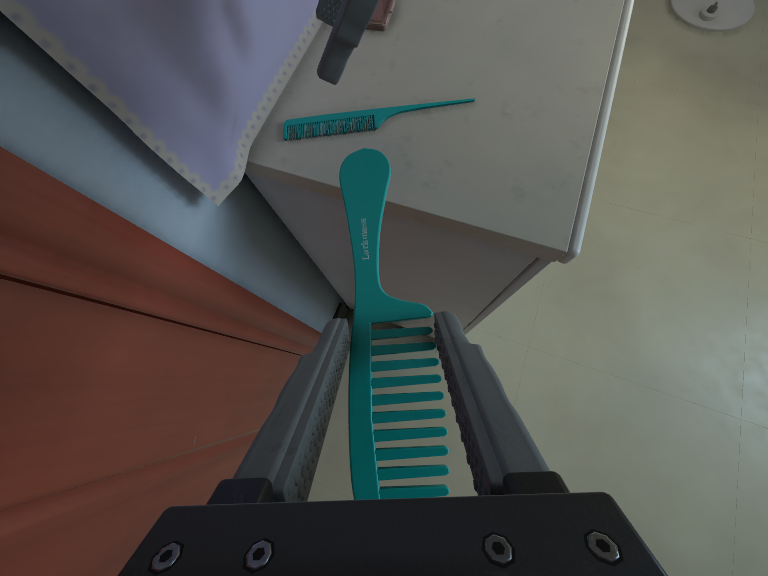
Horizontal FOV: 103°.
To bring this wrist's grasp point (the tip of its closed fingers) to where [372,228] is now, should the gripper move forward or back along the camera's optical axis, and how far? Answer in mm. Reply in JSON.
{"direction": "forward", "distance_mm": 19}

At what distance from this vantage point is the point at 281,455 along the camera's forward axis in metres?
0.079

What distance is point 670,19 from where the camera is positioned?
52.86 inches

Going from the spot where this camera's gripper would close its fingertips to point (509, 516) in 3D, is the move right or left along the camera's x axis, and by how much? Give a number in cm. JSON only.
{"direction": "right", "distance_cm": 1.7}

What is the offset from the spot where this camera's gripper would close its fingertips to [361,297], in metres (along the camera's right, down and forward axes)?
(-0.017, -0.017, 0.007)

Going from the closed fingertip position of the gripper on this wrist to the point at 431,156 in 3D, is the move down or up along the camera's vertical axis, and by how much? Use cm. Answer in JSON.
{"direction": "up", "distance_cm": 16.1}

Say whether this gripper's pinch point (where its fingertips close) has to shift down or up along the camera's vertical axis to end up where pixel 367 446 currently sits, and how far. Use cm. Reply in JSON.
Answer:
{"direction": "down", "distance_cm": 5.5}

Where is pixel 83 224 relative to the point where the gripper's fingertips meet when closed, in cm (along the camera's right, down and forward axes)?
(-23.2, -7.1, 6.6)

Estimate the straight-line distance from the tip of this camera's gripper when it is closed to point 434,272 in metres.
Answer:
0.308

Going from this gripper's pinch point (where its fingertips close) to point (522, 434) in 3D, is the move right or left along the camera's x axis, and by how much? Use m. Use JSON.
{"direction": "right", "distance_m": 0.032}

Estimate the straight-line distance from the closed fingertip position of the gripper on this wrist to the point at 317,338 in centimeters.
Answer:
70.1

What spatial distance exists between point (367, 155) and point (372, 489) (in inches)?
7.53

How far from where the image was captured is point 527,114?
0.330 meters

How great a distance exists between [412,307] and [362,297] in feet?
0.094

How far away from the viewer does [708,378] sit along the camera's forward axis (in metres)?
0.916

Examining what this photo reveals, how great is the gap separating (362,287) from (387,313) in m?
0.021

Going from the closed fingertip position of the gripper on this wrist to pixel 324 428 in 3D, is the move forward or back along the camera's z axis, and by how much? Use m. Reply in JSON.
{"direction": "back", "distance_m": 0.062}

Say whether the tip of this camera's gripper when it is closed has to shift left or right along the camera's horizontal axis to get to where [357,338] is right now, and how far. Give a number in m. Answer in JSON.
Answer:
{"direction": "left", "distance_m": 0.018}

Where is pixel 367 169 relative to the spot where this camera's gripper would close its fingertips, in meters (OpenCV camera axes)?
(-0.015, -0.099, 0.032)

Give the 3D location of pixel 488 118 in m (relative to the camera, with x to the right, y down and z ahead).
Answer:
(0.113, -0.183, 0.332)
